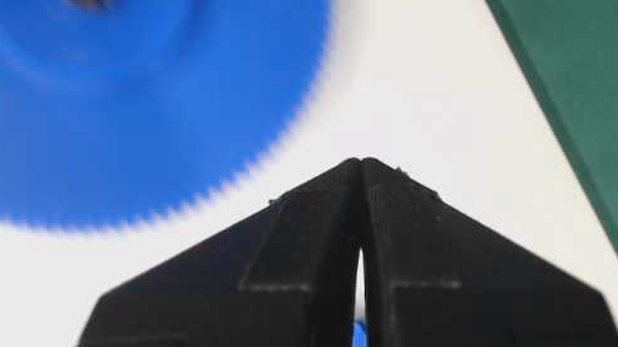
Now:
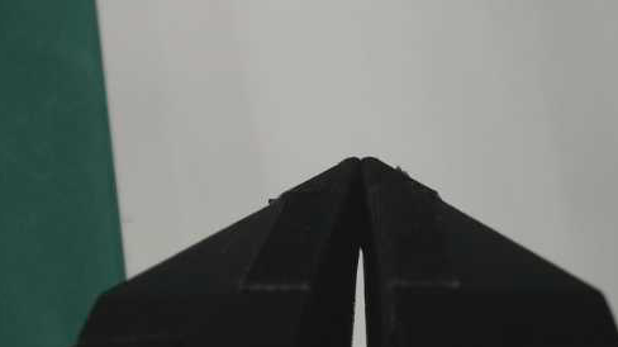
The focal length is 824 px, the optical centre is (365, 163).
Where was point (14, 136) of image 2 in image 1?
out of view
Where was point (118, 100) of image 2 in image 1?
out of view
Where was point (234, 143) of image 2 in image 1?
out of view
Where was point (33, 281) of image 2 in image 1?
out of view
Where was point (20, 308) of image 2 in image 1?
out of view
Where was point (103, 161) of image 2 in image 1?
out of view
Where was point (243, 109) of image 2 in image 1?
out of view
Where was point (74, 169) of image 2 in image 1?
out of view
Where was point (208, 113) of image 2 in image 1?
out of view
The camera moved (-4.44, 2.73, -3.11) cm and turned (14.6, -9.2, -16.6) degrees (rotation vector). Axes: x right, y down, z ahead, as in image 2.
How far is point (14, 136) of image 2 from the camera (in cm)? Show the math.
In image 1: out of view, so can't triangulate
Estimated depth ≈ 31.9 cm
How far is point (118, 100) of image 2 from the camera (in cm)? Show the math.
In image 1: out of view, so can't triangulate
Estimated depth ≈ 32.4 cm
